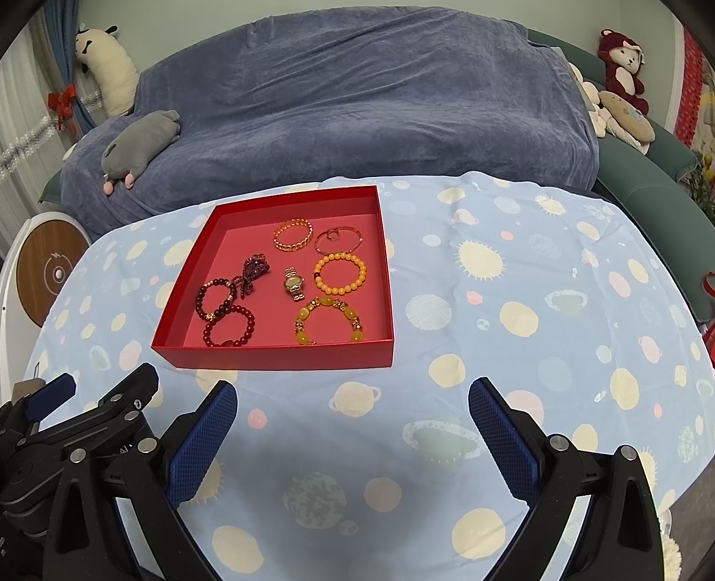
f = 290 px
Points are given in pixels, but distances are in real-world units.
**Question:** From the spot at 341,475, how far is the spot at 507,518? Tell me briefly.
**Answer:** roughly 14.7 centimeters

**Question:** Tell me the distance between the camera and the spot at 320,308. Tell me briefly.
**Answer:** 30.8 centimeters or so.

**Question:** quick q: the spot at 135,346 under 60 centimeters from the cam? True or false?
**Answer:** True

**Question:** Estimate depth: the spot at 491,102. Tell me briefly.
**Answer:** Roughly 89.6 centimeters from the viewpoint.

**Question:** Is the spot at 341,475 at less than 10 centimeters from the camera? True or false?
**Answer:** False

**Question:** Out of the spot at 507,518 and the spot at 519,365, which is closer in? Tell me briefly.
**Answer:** The spot at 507,518 sits closer.

